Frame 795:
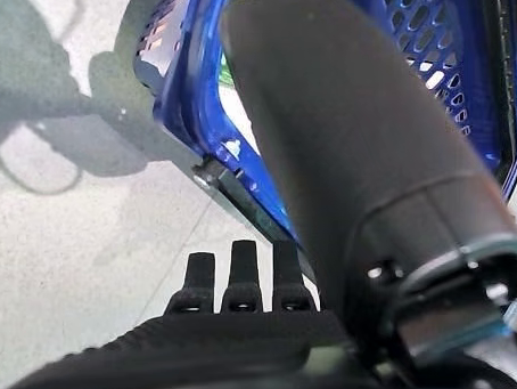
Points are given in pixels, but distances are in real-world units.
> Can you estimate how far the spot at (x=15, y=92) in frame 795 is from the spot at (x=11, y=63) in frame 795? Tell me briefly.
That's roughly 0.030 metres.
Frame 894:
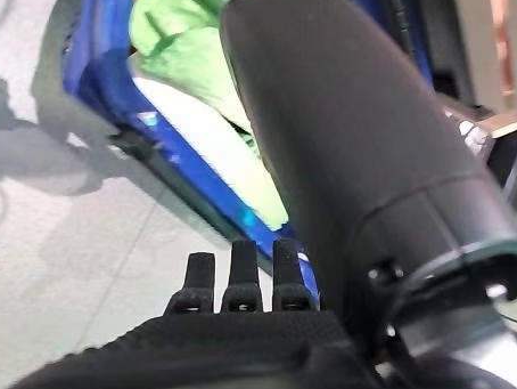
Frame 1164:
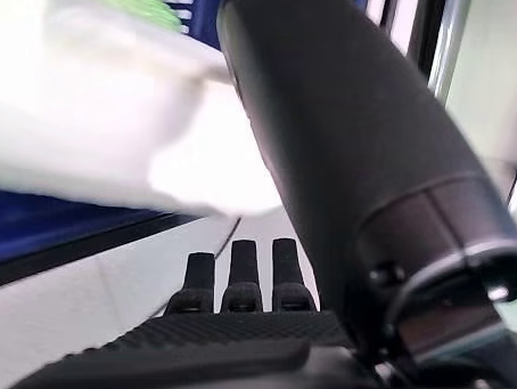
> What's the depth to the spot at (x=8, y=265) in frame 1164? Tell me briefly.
Its depth is about 0.143 metres.
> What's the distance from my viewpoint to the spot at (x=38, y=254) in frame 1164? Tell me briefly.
It's 0.152 metres away.
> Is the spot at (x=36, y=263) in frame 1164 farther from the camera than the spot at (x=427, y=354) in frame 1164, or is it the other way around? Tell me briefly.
The spot at (x=36, y=263) in frame 1164 is farther.
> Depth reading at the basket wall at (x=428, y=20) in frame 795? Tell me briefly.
Roughly 0.353 metres.
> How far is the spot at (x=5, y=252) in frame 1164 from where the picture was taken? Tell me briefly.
Its depth is about 0.144 metres.
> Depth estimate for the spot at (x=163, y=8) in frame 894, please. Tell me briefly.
The depth is 0.329 metres.
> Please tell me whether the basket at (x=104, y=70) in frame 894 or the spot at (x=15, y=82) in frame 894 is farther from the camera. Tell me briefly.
The more distant is the spot at (x=15, y=82) in frame 894.
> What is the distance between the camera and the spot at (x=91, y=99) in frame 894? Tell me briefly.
I'd estimate 0.194 metres.
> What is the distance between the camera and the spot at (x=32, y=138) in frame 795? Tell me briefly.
I'd estimate 0.414 metres.
